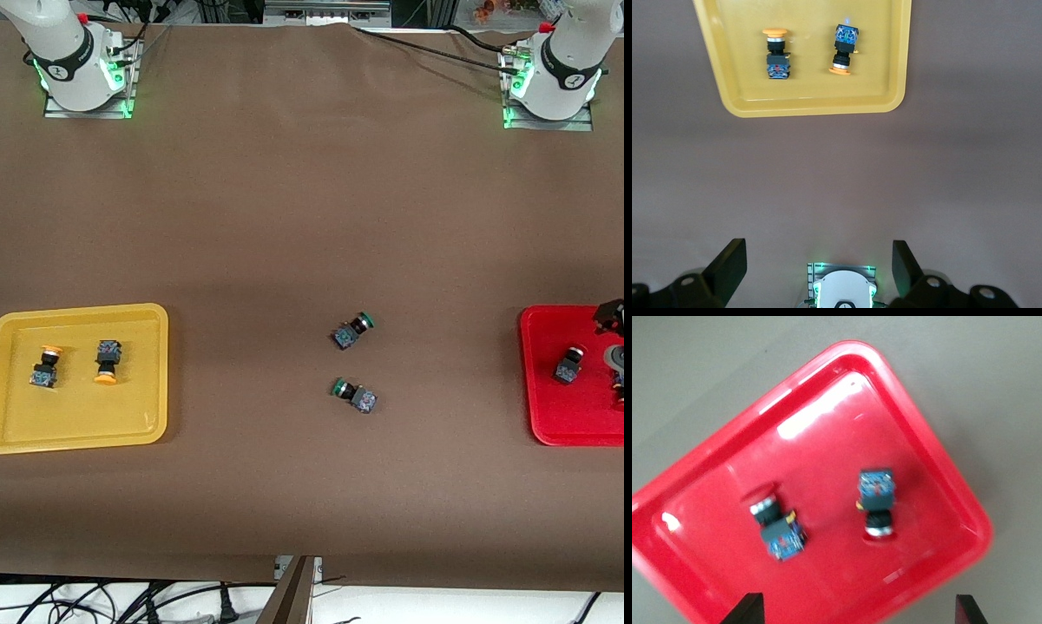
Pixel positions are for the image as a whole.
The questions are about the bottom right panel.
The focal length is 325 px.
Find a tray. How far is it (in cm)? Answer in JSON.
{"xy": [946, 475], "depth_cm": 32.9}
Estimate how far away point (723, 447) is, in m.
0.319
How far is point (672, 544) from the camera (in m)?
0.366
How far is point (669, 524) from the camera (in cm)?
36.2
